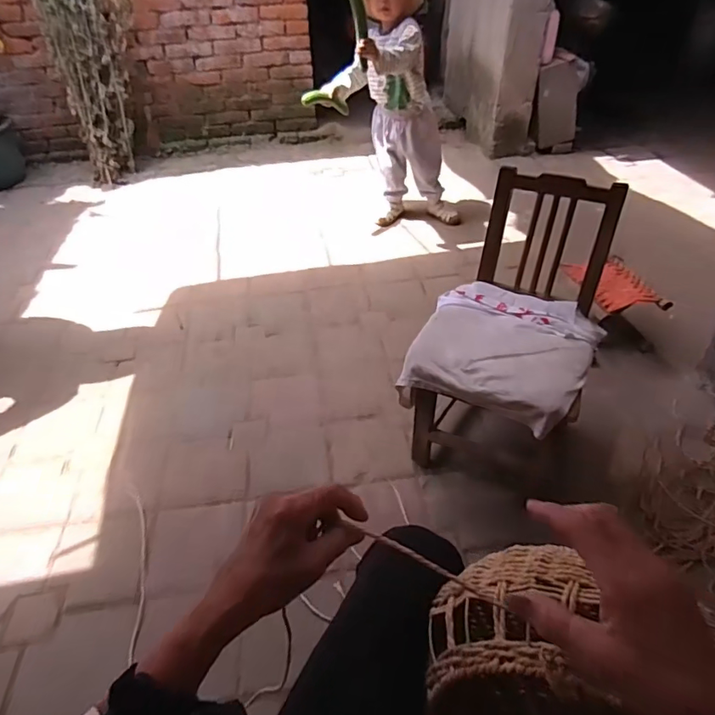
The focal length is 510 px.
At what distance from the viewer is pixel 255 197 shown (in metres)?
2.492

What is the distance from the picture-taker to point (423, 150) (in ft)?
6.663

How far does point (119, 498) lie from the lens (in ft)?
4.036

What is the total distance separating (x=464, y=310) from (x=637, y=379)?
2.189ft

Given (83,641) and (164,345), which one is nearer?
(83,641)

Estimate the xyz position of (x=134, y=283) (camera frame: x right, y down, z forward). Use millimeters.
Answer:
(-866, -289, 1984)

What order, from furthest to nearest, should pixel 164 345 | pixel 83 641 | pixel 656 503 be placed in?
pixel 164 345, pixel 656 503, pixel 83 641

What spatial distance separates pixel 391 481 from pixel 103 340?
111.2 centimetres

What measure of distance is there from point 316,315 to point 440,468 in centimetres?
74.6

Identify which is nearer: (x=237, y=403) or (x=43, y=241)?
(x=237, y=403)

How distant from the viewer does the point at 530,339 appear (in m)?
1.091

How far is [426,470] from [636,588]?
98.6 centimetres

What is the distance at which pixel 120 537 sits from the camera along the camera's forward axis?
1.143m

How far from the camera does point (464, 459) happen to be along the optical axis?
4.094 ft

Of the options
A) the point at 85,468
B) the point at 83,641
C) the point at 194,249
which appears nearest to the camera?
the point at 83,641

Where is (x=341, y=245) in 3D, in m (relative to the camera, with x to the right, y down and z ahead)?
(-0.066, -0.472, 2.157)

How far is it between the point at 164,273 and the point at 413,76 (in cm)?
119.4

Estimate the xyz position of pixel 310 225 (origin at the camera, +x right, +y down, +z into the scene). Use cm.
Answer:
(-21.1, -59.0, 228.0)

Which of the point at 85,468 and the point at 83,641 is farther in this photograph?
the point at 85,468

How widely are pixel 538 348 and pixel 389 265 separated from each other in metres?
1.085

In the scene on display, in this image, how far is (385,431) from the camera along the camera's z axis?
1356 millimetres

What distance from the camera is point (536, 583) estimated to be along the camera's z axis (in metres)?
0.441

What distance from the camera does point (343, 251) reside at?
213.2 cm
